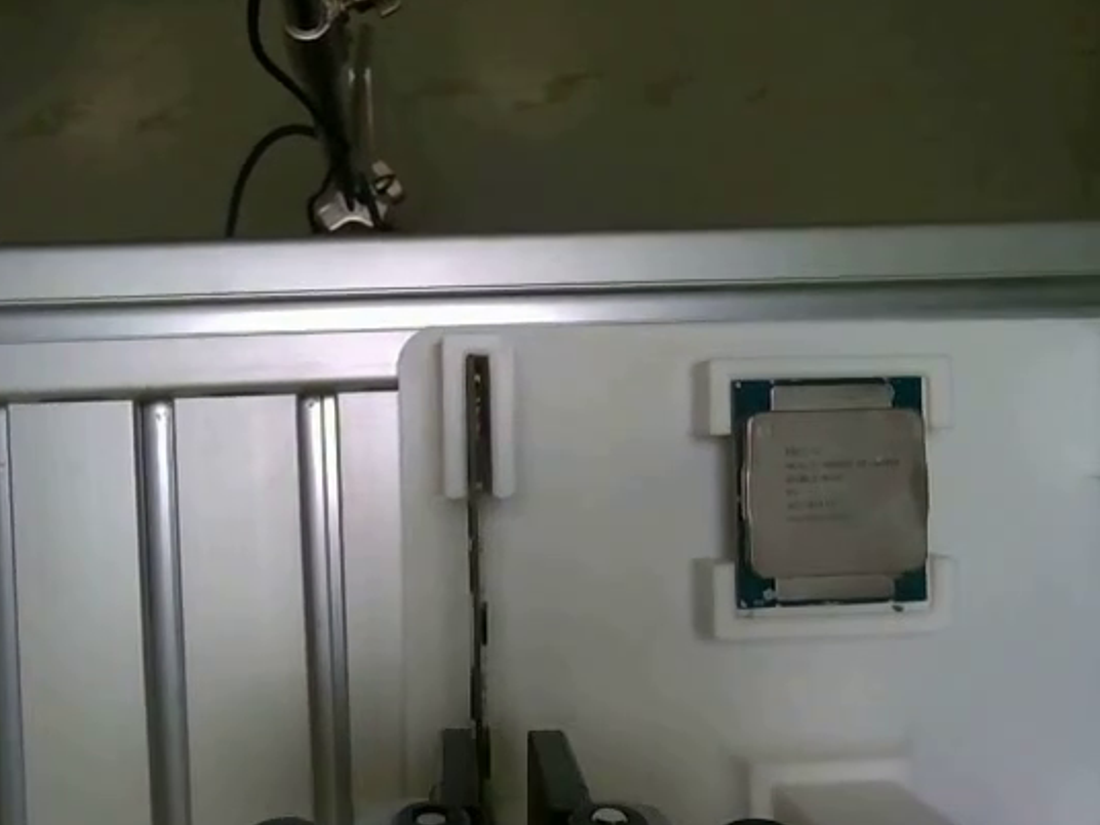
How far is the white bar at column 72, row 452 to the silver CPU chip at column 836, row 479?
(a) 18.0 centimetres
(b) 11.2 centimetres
a

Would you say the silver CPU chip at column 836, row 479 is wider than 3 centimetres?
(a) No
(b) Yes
b

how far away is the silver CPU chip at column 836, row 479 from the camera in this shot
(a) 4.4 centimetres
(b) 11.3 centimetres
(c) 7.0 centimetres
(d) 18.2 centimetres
d

